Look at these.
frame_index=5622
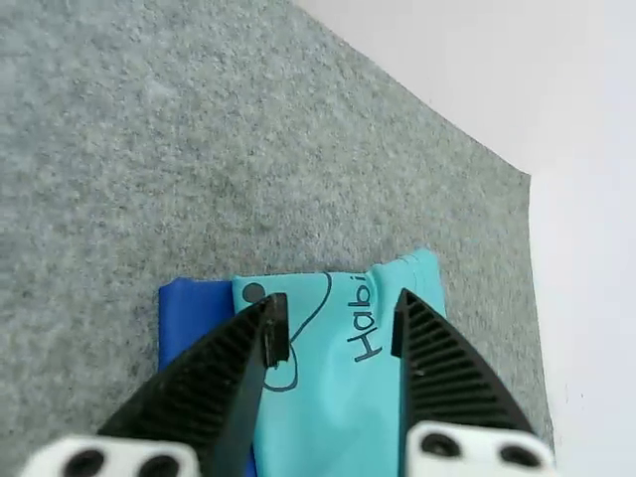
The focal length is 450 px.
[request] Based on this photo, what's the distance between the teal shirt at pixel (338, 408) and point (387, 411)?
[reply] The real-world distance between the teal shirt at pixel (338, 408) and point (387, 411) is approximately 0.030 m.
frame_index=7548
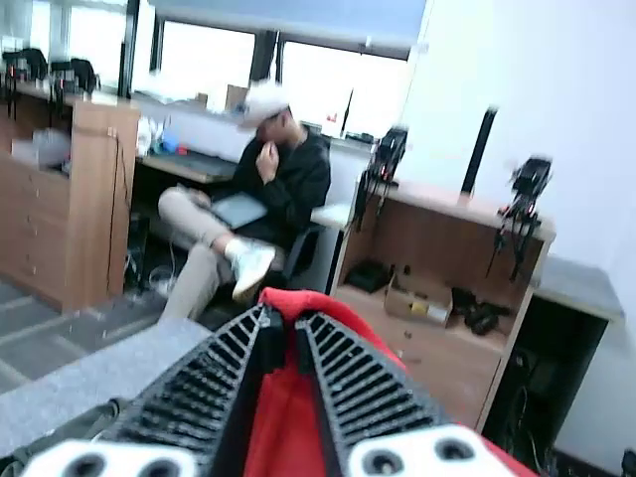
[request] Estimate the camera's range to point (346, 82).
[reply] The camera's distance to point (346, 82) comes out to 2.015 m.
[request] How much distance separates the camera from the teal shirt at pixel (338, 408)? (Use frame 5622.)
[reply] The z-distance from the camera to the teal shirt at pixel (338, 408) is 0.203 m.
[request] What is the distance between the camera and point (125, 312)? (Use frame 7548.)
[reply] The camera sees point (125, 312) at a depth of 2.029 m.
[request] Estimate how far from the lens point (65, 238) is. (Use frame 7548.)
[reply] Measured from the camera, point (65, 238) is 1.864 m away.
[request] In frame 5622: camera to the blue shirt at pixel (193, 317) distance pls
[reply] From where the picture was taken, the blue shirt at pixel (193, 317) is about 0.184 m away.
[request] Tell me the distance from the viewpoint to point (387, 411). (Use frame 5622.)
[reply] As far as I can tell, point (387, 411) is 0.218 m from the camera.
